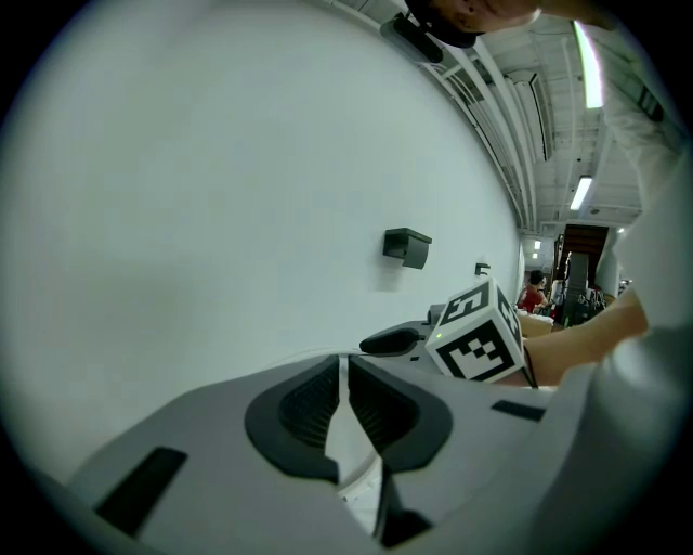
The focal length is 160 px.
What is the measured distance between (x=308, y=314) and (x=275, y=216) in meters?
0.309

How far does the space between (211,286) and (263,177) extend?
0.323 m

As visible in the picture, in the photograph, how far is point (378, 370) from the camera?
0.083 metres

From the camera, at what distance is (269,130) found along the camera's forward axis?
0.356 metres

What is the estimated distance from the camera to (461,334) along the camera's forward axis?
0.113 metres

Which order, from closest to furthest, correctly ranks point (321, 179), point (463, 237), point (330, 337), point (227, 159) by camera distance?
point (227, 159) → point (321, 179) → point (330, 337) → point (463, 237)

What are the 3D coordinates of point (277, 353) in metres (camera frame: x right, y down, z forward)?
(-0.213, 0.245, 0.463)

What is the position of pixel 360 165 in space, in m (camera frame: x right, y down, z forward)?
(0.051, -0.397, 0.520)

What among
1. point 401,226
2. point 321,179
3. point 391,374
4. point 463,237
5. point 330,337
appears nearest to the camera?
point 391,374

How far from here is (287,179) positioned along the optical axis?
41.3cm

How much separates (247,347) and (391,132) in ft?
3.233

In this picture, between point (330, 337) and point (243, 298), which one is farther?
point (330, 337)

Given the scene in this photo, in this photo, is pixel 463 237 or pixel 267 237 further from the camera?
pixel 463 237

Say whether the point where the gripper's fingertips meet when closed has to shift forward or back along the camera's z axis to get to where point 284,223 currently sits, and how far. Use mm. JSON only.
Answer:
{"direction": "forward", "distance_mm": 320}

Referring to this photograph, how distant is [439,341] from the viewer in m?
0.122

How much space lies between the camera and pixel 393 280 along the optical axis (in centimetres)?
67.0

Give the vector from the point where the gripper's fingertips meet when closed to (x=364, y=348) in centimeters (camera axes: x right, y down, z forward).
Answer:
(2.1, 6.2, 13.5)

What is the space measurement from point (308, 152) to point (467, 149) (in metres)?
1.463

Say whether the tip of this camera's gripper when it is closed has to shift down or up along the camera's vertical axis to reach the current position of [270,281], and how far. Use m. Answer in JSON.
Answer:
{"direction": "up", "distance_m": 0.038}

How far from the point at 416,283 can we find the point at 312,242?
1.766 ft

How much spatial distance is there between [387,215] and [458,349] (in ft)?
1.907

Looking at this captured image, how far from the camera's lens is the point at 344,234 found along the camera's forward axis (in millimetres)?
529

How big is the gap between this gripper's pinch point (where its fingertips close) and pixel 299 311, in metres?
0.409

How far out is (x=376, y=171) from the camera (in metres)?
0.558

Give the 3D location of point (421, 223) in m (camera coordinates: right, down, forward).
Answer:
(0.364, -0.250, 0.723)

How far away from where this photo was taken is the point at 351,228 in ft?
1.765

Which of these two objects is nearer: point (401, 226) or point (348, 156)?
point (348, 156)
